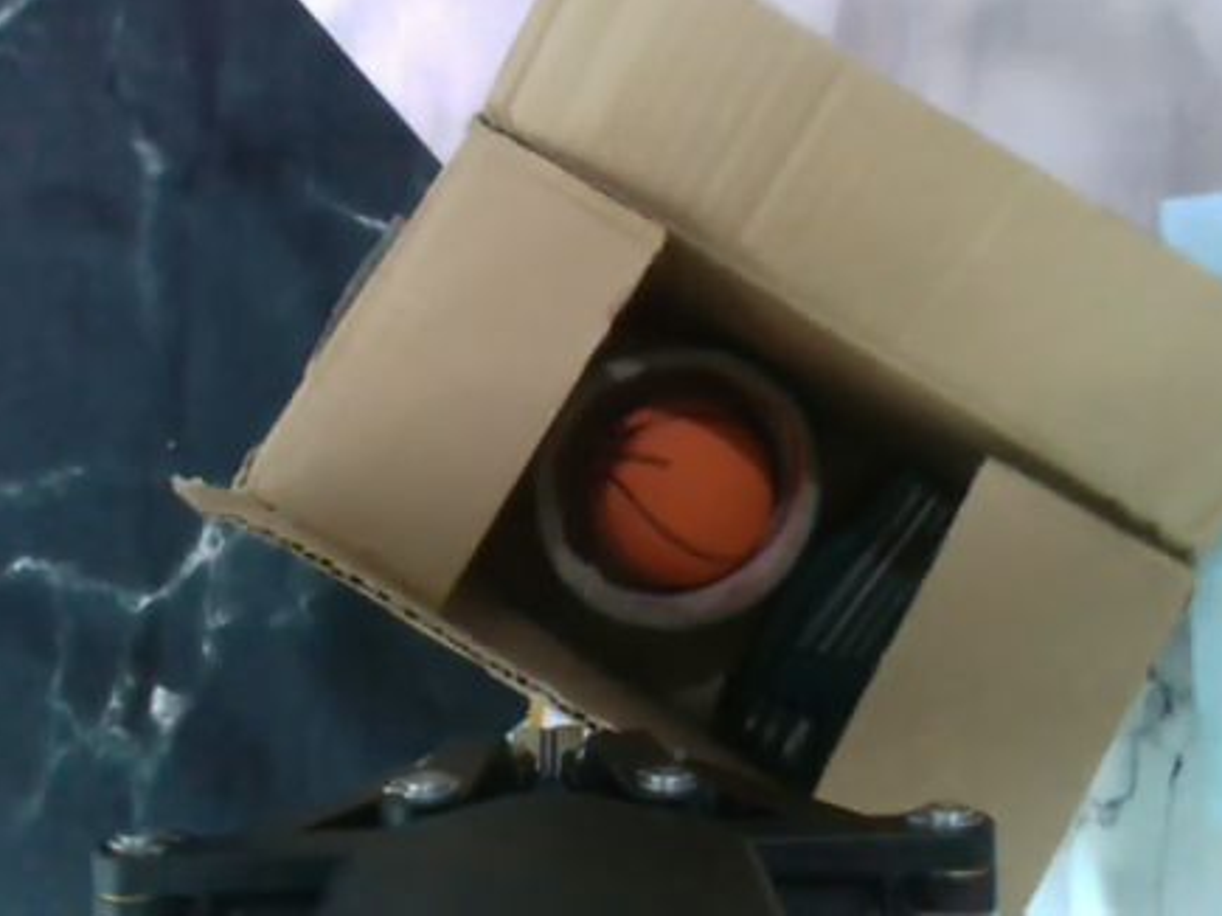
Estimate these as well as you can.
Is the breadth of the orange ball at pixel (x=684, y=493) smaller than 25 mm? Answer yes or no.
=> No
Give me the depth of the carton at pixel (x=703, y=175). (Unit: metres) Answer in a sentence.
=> Measured from the camera, the carton at pixel (x=703, y=175) is 0.293 m away.
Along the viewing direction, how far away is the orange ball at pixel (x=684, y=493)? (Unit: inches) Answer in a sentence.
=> The orange ball at pixel (x=684, y=493) is at a depth of 15.1 in.
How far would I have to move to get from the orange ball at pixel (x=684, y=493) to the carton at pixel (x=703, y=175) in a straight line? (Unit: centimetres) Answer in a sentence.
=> The actual distance between the orange ball at pixel (x=684, y=493) and the carton at pixel (x=703, y=175) is close to 12.0 cm.
